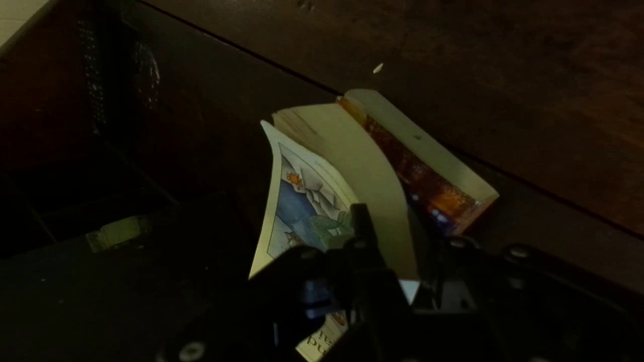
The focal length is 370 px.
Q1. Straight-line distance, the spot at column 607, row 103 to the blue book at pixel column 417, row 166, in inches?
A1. 3.8 inches

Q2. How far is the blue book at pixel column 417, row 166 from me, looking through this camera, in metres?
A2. 0.220 metres

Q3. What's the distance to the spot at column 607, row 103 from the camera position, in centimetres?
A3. 18.6 centimetres

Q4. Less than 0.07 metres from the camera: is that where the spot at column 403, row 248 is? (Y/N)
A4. N

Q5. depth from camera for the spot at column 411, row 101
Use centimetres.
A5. 25.2 centimetres

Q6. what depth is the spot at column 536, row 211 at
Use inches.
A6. 8.6 inches

